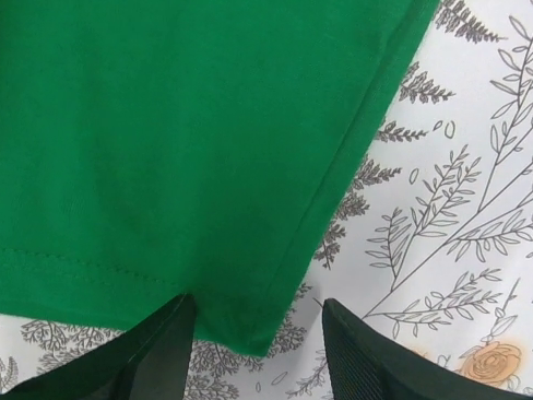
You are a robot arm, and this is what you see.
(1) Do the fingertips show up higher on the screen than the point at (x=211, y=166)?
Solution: No
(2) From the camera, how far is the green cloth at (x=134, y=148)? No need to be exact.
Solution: ~5 inches
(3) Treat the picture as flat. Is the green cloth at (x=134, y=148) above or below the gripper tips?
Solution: Above
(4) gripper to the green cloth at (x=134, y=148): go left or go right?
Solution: Left
